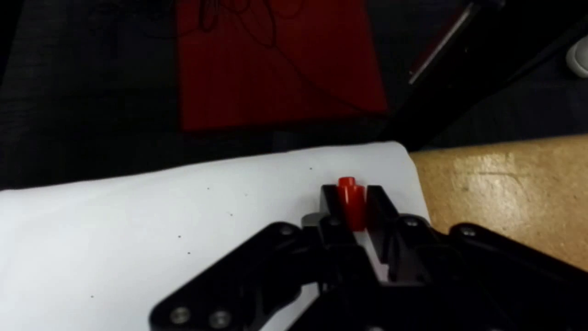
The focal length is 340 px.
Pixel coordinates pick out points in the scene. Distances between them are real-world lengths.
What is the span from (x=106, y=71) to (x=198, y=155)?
1.287 ft

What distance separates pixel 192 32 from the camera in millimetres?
1053

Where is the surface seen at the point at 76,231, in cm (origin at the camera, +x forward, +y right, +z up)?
(17.3, -11.2, -3.3)

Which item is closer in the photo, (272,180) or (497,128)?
(272,180)

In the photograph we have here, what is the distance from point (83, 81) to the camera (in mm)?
1008

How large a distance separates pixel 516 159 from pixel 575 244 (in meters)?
0.055

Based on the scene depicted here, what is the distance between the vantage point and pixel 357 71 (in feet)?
3.439

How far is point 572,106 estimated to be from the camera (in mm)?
1109

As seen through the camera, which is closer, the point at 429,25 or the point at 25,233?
the point at 25,233

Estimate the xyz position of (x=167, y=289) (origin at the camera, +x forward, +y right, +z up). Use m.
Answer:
(0.167, -0.063, -0.060)

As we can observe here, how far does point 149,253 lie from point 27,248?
61 millimetres

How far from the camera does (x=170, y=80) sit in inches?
40.25

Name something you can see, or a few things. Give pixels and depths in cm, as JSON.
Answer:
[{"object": "white bench", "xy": [138, 239], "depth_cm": 17.3}, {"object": "tan bench", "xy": [496, 192], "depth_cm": 19.4}]

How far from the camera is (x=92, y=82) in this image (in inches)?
39.71

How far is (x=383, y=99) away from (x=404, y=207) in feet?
2.965

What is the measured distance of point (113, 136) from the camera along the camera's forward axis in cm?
96.5

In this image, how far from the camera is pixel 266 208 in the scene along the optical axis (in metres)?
0.180

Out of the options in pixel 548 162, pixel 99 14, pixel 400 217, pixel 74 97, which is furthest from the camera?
pixel 99 14
